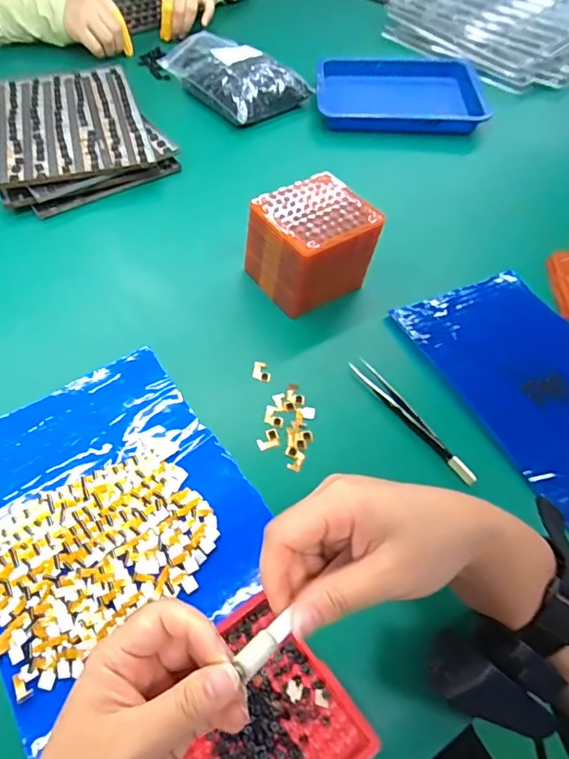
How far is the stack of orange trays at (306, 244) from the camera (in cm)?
45.6
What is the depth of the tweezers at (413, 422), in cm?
38.9
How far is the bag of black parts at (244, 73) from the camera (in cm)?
67.9
